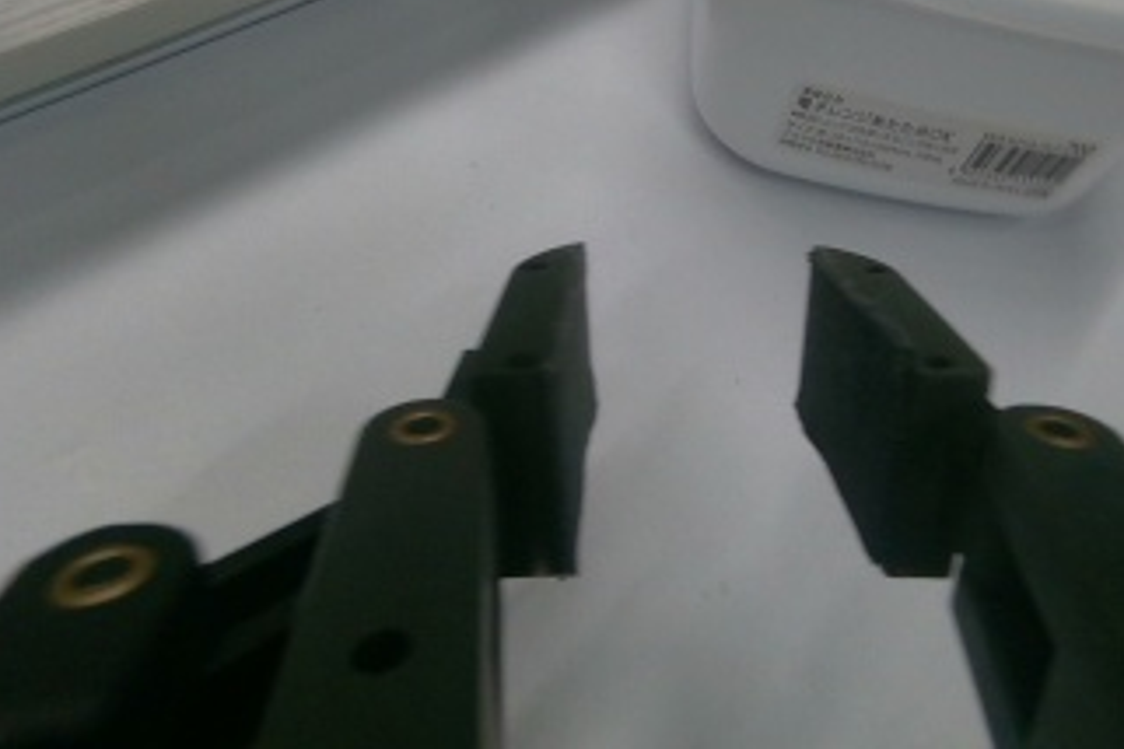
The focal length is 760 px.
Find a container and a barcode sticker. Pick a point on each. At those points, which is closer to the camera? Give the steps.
Container: pixel (943, 50), depth ≈ 14.7 cm
Barcode sticker: pixel (912, 145), depth ≈ 16.8 cm
Comparison: 14.7 < 16.8
Answer: container
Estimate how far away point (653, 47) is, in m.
0.208
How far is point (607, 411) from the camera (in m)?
0.147
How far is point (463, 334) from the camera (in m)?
0.151
